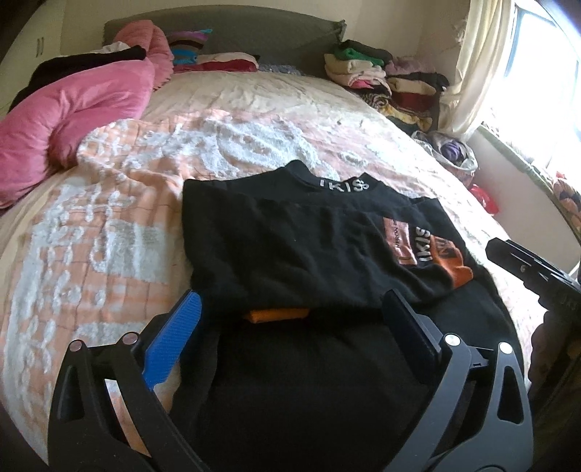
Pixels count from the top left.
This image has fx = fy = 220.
> distance from camera to the bedspread at (109, 218)? [centimetres] Just the number.
19.9
> distance from camera to the point at (162, 206)? [centimetres] Just the number.
22.3
> distance from camera to the point at (271, 90)? [centimetres] Just the number.
83.5
> distance from camera to the point at (235, 201)? [centimetres] Just the number.
23.5
> distance from camera to the point at (163, 324)? [centimetres] Just the number.
7.5
